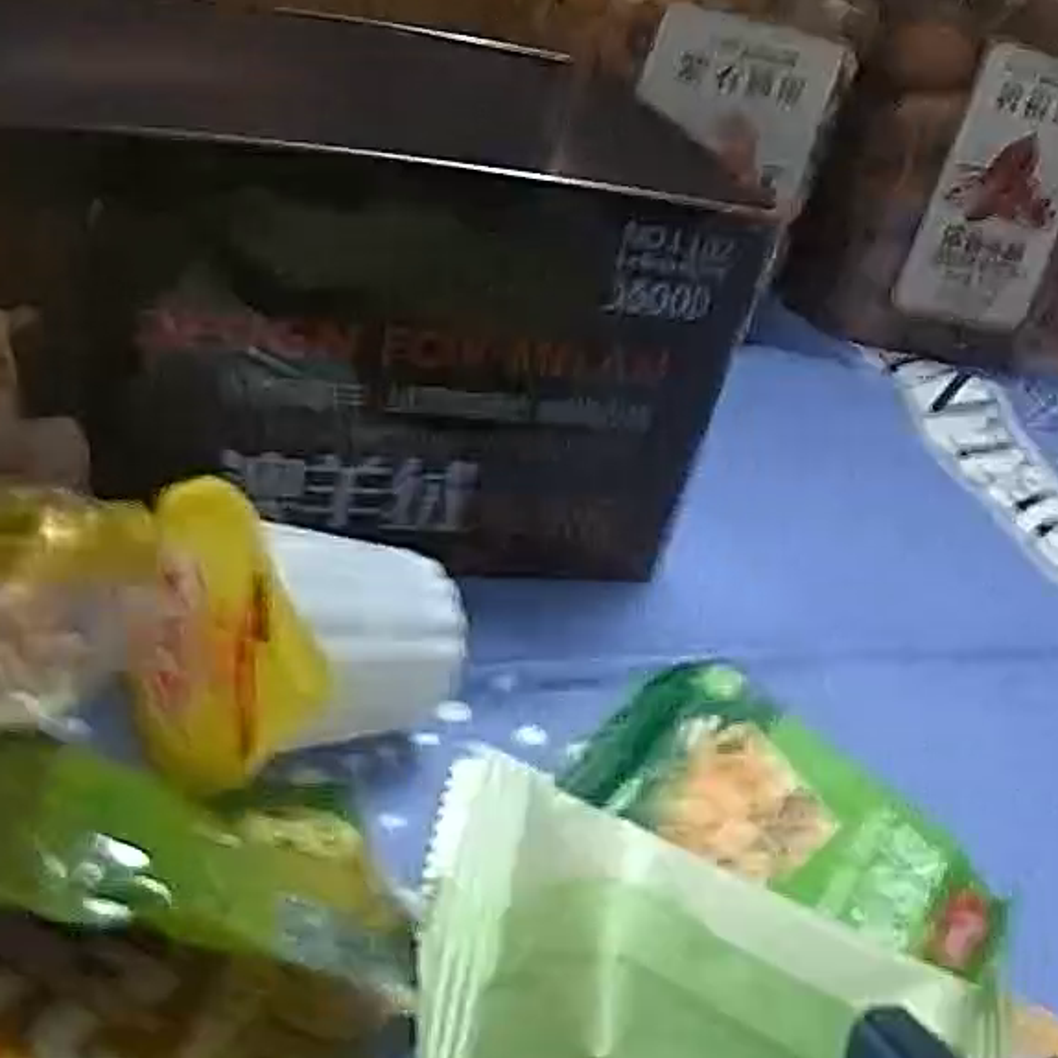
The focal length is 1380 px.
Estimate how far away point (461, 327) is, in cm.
24.0
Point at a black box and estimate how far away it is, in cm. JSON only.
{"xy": [428, 290], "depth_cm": 23.3}
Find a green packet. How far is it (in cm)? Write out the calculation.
Position in the image: (695, 754)
Endpoints: (616, 713), (1003, 904)
Span in the image = √((1003 − 616)² + (904 − 713)²) = 432 px
Real span ≈ 7.5 cm
Distance from the camera = focal length × real span / span in the image = 1380 × 7.5 / 432 = 24.0 cm
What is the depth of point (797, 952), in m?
0.152
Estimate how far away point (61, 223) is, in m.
0.197
